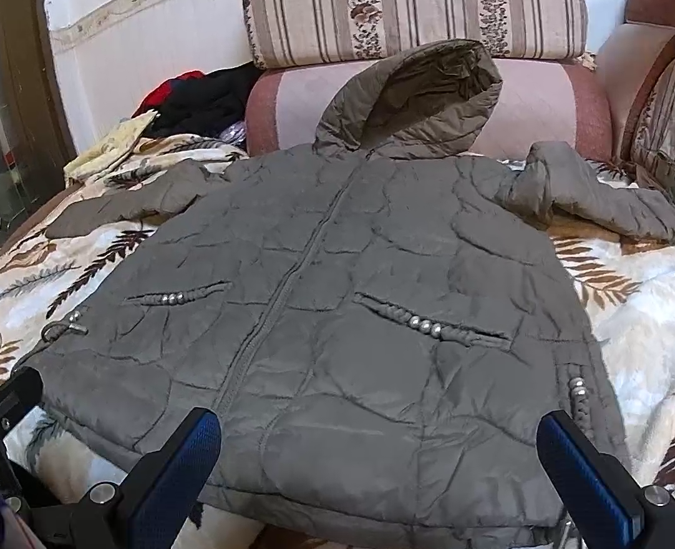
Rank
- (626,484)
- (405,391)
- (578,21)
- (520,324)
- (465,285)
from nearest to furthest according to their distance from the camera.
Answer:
1. (626,484)
2. (405,391)
3. (520,324)
4. (465,285)
5. (578,21)

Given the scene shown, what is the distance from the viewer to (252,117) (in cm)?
82.0

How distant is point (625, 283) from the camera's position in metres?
0.346

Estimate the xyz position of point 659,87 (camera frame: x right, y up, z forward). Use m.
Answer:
(0.621, 0.395, 0.494)

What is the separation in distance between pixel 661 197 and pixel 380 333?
1.752ft

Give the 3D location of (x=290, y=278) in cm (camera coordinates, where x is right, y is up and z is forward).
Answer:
(-4.6, -0.4, 37.3)

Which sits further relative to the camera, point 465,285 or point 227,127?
point 227,127

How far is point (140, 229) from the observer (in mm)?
575

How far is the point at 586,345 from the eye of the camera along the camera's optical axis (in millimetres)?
250

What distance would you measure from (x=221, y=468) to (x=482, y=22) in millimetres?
876

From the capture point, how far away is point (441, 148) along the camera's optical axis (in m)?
0.610

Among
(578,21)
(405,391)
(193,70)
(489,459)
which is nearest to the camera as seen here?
(489,459)

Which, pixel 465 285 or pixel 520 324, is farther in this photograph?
pixel 465 285

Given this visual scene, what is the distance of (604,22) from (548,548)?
45.56 inches

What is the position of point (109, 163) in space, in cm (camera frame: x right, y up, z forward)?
(-61.3, 30.0, 86.7)

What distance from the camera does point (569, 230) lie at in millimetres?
438

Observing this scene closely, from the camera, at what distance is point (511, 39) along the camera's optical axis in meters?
0.654

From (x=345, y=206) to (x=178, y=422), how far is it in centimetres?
34.5

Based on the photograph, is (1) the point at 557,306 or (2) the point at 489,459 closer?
(2) the point at 489,459

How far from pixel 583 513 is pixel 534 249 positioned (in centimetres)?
33.6

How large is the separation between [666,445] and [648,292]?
20.1cm

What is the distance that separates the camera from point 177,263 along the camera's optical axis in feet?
1.401

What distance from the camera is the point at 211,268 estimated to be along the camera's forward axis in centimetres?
40.7
